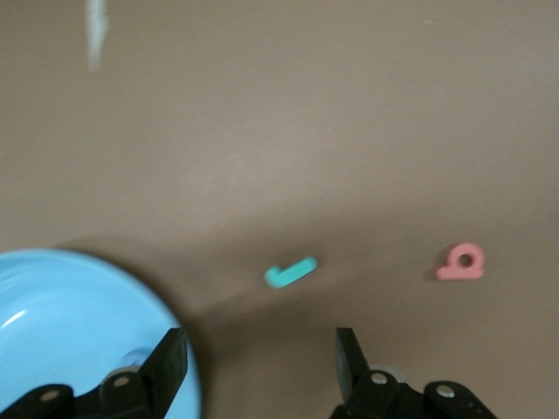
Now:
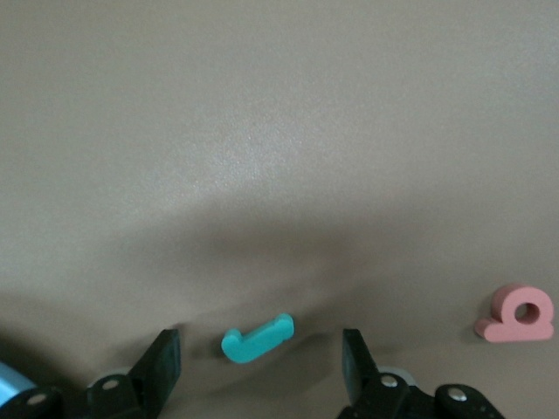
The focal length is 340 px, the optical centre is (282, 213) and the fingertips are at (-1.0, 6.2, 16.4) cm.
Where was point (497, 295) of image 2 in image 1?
[446, 250]
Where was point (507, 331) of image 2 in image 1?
[453, 272]
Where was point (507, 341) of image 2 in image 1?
[453, 279]
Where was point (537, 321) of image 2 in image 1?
[473, 266]
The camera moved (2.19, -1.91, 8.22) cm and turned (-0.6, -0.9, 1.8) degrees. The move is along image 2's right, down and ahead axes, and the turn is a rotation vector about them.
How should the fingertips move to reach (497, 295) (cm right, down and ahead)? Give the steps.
Match in image 1: (446, 250)
Lens distortion: small
Corrected for the turn = (446, 250) rotated by (0.6, 0.9, -1.8) degrees = (454, 241)
Parallax in y = 241 - 295 = -54 px
Pixels from centre = 241 - 213 = 28 px
Depth = (focal length * move down - pixels from centre * move ahead) / parallax = (340 * (-1.91) - 28 * 8.22) / (-54) = (-649.4 - 230.16) / (-54) = -879.56 / (-54) = 16.3 cm
Right of the camera: about 10.5 cm
Down from the camera: about 4.0 cm
From the fingertips = (right, down, depth) - fingertips = (10.5, 4.0, 16.3) - (-1.0, 6.2, 16.4) = (11.5, -2.2, -0.1) cm
Would the fingertips close on that exact spot? no
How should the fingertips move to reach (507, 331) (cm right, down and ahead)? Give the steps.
Match in image 1: (453, 272)
Lens distortion: small
Corrected for the turn = (453, 272) rotated by (0.6, 0.9, -1.8) degrees = (461, 263)
Parallax in y = 263 - 331 = -68 px
Pixels from centre = 263 - 213 = 50 px
Depth = (focal length * move down - pixels from centre * move ahead) / parallax = (340 * (-1.91) - 50 * 8.22) / (-68) = (-649.4 - 411) / (-68) = -1060.4 / (-68) = 15.6 cm
Right of the camera: about 10.5 cm
Down from the camera: about 5.5 cm
From the fingertips = (right, down, depth) - fingertips = (10.5, 5.5, 15.6) - (-1.0, 6.2, 16.4) = (11.5, -0.7, -0.8) cm
Would the fingertips close on that exact spot? no
